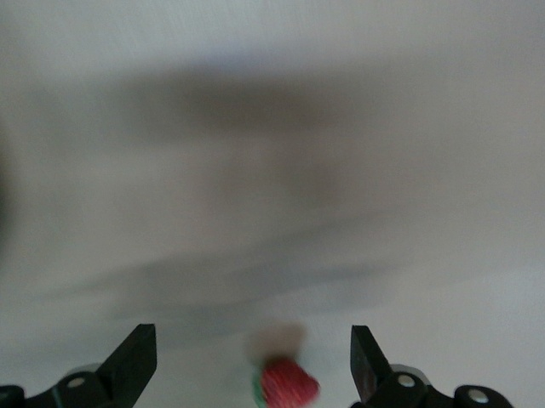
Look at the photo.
Left/right offset of the red strawberry with respect to the end effector? Tell me briefly.
=> It comes to 1.8cm right.
wrist view, how much up or down to line the jaws with the red strawberry? Tell me briefly.
=> Should be 4.3cm down.
